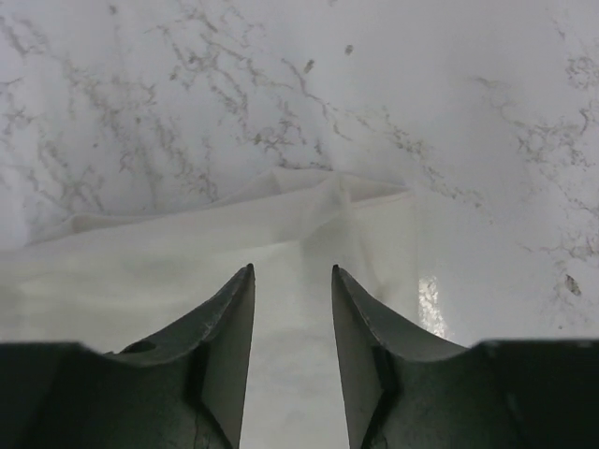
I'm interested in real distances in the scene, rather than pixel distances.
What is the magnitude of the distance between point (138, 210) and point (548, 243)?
0.845 ft

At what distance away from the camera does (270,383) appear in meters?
0.228

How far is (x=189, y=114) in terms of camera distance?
0.245 meters

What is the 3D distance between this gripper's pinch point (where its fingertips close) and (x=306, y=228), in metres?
0.075

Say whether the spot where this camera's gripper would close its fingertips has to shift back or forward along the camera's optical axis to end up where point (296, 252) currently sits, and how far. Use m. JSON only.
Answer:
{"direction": "forward", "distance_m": 0.073}

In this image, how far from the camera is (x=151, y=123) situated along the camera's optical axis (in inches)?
9.81

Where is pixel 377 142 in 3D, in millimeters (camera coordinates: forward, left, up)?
(225, -49, 51)

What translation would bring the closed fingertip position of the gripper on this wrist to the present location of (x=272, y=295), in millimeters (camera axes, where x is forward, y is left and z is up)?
(77, 13, -22)

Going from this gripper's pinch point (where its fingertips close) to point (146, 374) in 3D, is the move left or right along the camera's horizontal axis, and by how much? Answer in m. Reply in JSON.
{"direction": "left", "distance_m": 0.018}

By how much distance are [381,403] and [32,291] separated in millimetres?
246

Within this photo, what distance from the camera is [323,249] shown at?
0.726 ft

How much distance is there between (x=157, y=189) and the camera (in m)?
0.248

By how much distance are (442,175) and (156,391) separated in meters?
0.205

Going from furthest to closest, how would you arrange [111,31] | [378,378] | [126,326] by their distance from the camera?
1. [111,31]
2. [126,326]
3. [378,378]

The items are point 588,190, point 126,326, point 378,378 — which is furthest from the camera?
point 126,326

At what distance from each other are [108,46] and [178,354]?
0.874ft

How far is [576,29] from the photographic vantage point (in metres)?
0.208

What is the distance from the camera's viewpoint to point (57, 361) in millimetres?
36

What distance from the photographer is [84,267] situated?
0.228 m

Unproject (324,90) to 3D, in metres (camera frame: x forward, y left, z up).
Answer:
(0.231, -0.017, 0.085)

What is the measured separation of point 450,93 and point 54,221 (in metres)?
0.280

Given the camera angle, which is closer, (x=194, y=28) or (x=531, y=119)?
(x=531, y=119)

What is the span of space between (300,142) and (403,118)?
2.55 inches

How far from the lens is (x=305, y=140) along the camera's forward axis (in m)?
0.232

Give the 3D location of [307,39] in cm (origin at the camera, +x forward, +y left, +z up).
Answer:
(23.3, -0.6, 11.9)

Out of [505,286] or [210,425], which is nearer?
[210,425]

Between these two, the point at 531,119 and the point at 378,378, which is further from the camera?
the point at 531,119
